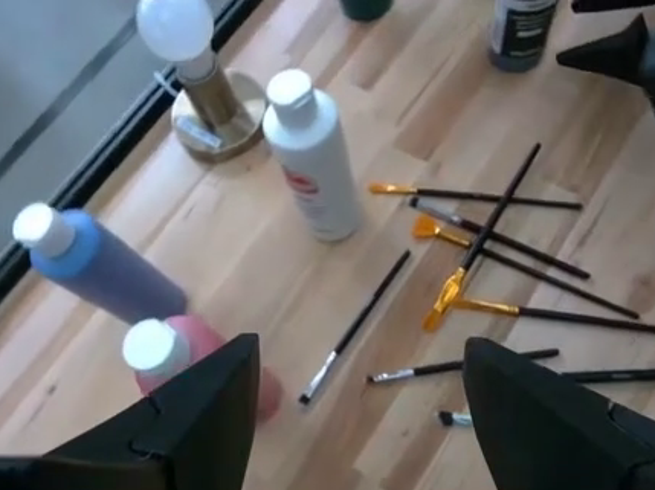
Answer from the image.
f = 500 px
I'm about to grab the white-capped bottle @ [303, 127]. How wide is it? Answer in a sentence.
A gripper closing on the white-capped bottle @ [303, 127] needs an opening of about 4.7 cm.
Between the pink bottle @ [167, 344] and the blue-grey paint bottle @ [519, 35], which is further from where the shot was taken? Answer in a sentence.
As for the blue-grey paint bottle @ [519, 35] and the pink bottle @ [167, 344], the farther away is the blue-grey paint bottle.
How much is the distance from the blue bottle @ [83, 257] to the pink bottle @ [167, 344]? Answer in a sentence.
Measured in 3D, the distance from the blue bottle @ [83, 257] to the pink bottle @ [167, 344] is 10.8 cm.
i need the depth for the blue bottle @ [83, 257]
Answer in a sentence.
From the look of it, the blue bottle @ [83, 257] is 31.0 cm from the camera.
